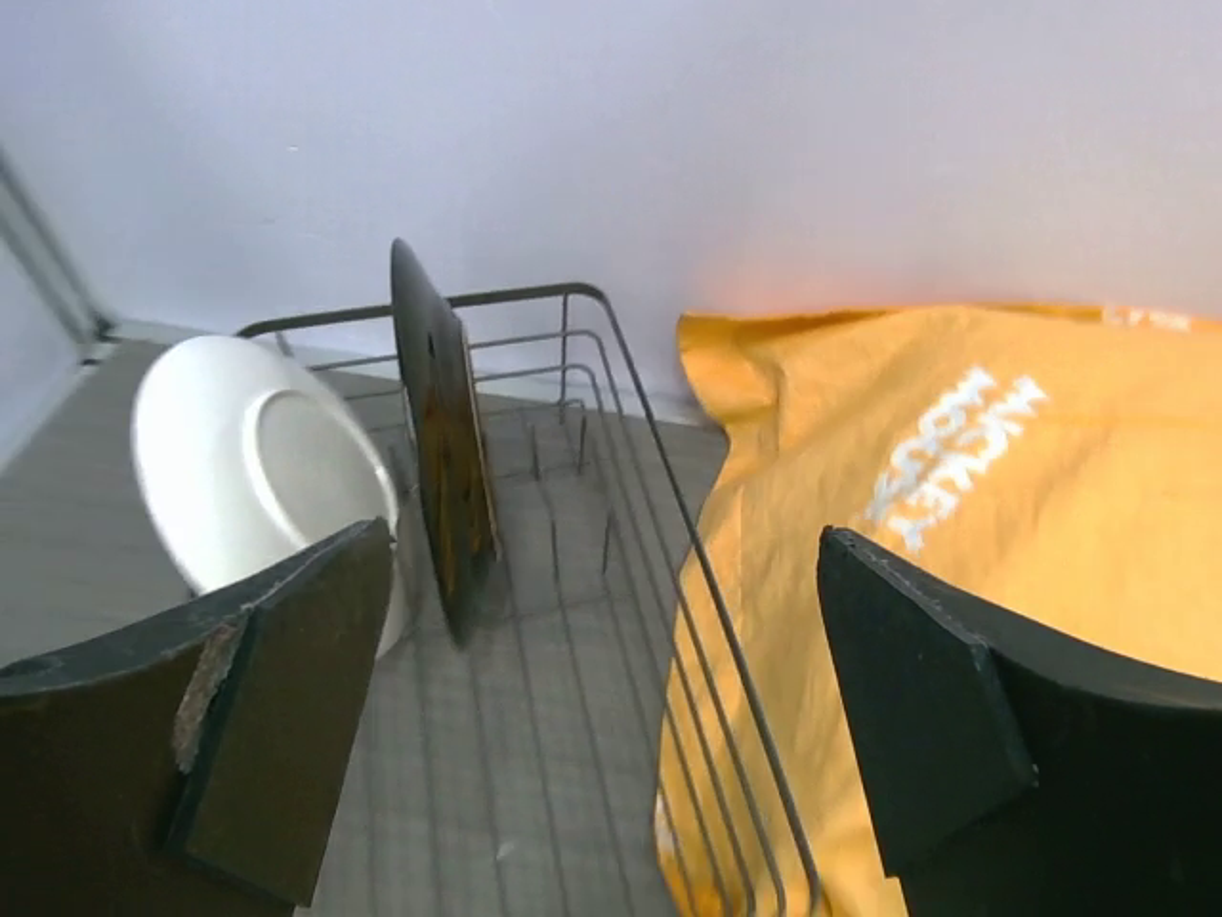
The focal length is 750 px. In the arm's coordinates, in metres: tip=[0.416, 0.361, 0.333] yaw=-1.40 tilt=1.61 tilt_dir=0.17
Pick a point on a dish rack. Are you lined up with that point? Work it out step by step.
Dish rack: pixel (503, 797)
Spot straight below the gripper: (613, 902)
Gap right in the picture ≈ -0.060 m
Gap up in the picture ≈ 0.050 m
Picture right, in the arm's axes = (cos(yaw), sin(yaw)) = (cos(-1.40), sin(-1.40)) = (0.170, -0.985)
Picture up, in the arm's axes = (-sin(yaw), cos(yaw)) = (0.985, 0.170)
Move = gap right × picture right + gap up × picture up = -0.060 × (0.170, -0.985) + 0.050 × (0.985, 0.170) = (0.039, 0.068) m
Goal = tip + move = (0.416, 0.361) + (0.039, 0.068) = (0.455, 0.429) m
Distance to move = √(0.039² + 0.068²) = 0.078 m
Lined up (within 0.02 m)? 0.078 ≥ 0.02, so no
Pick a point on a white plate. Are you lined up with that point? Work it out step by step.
White plate: pixel (256, 463)
Spot straight below the gripper: (613, 902)
Gap right in the picture ≈ -0.171 m
Gap up in the picture ≈ 0.151 m
Picture right, in the arm's axes = (cos(yaw), sin(yaw)) = (cos(-1.40), sin(-1.40)) = (0.170, -0.985)
Picture up, in the arm's axes = (-sin(yaw), cos(yaw)) = (0.985, 0.170)
Move = gap right × picture right + gap up × picture up = -0.171 × (0.170, -0.985) + 0.151 × (0.985, 0.170) = (0.120, 0.194) m
Goal = tip + move = (0.416, 0.361) + (0.120, 0.194) = (0.536, 0.555) m
Distance to move = √(0.120² + 0.194²) = 0.228 m
Lined up (within 0.02 m)? 0.228 ≥ 0.02, so no
